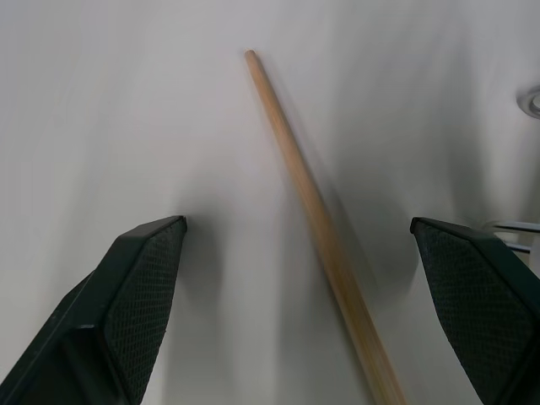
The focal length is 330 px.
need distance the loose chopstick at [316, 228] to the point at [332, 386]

Roughly 4.3 cm

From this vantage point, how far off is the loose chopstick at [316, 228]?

Roughly 10.0 cm

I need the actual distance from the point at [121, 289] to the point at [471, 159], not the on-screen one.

Roughly 11.4 cm

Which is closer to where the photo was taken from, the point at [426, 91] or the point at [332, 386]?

The point at [332, 386]

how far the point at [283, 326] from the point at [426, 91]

Roughly 9.7 cm

